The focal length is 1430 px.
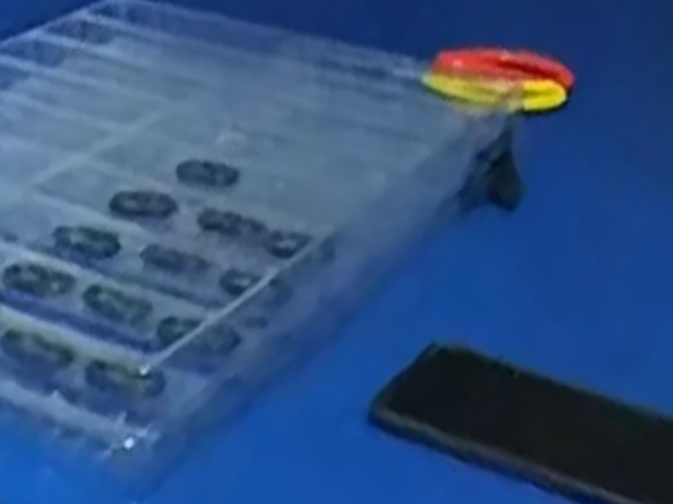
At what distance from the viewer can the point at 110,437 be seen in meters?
0.641

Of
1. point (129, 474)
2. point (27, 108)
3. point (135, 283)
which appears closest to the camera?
point (129, 474)

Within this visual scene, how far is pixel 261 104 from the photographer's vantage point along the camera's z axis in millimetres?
910

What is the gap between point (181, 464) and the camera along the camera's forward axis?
2.222ft

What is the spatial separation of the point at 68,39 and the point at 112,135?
174 millimetres

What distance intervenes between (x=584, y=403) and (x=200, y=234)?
0.227 metres

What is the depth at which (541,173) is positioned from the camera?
110.2cm

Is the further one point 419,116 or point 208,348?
point 419,116

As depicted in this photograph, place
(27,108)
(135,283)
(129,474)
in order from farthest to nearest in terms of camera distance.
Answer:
(27,108) > (135,283) > (129,474)

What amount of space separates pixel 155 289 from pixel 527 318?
16.06 inches

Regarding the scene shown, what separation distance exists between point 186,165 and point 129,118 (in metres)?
0.056

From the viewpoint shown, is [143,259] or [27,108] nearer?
[143,259]

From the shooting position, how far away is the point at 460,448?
67.8 cm

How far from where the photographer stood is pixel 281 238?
77.6cm

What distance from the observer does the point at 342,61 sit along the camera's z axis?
3.285 feet

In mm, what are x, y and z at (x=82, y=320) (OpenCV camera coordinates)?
(-126, 34, 706)

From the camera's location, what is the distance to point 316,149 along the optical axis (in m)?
0.885

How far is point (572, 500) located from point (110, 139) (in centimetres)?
36.1

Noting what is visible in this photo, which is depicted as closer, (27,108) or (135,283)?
(135,283)

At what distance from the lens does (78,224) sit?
78.2 cm

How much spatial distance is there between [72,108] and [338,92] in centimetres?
17.5

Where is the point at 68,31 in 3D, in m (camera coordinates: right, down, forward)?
(-0.193, -0.159, 1.020)

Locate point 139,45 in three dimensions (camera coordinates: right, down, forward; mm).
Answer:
(-139, -145, 1000)
